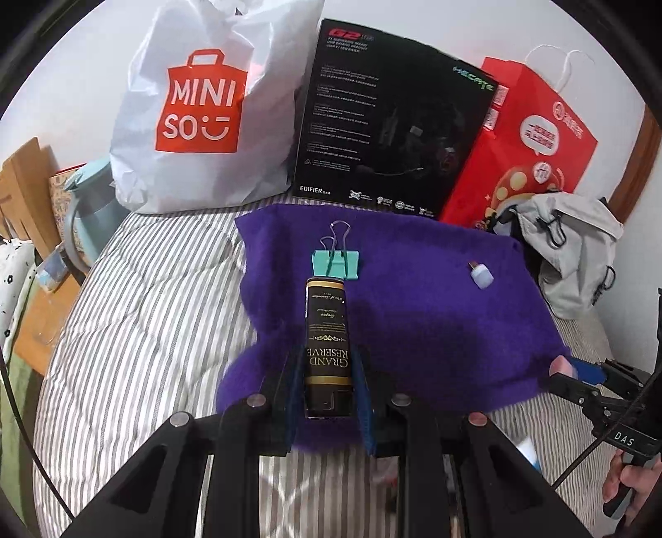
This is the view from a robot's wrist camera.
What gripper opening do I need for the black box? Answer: Approximately 0.8 in.
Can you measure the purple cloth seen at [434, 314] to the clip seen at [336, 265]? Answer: It's about 4.2 in.
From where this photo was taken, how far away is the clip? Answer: That's 9.1 in.
